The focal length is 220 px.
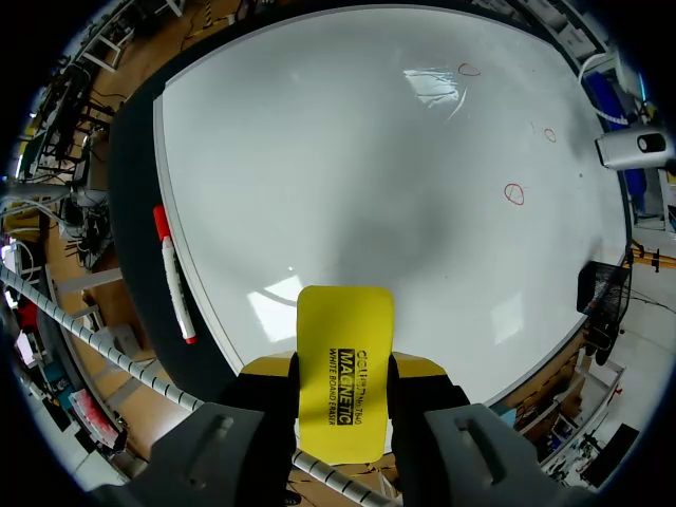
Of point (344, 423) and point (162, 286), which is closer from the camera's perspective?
point (344, 423)

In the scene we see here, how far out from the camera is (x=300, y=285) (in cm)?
18.8

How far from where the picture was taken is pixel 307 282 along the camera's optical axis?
0.617ft

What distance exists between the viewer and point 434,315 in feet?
0.639

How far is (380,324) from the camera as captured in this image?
9.8 cm

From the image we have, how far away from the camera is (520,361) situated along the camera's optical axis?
20.8cm

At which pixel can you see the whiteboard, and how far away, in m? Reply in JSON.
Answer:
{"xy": [369, 157], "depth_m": 0.178}

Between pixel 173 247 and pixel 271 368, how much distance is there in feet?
0.608

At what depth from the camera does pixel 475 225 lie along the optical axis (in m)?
0.186

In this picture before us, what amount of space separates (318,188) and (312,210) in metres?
0.020

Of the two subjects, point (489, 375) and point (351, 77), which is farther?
point (489, 375)

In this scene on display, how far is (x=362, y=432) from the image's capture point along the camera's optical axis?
8.6 centimetres

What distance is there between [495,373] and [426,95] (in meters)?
0.335

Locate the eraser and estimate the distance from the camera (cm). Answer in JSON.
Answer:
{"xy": [344, 387], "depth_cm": 9.2}

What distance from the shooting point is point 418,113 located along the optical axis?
0.567ft

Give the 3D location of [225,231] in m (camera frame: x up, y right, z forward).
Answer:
(0.024, -0.107, 0.181)

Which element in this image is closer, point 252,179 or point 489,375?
point 252,179

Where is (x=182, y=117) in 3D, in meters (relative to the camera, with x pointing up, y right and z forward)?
(0.160, -0.184, 0.164)

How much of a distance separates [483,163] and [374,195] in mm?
125
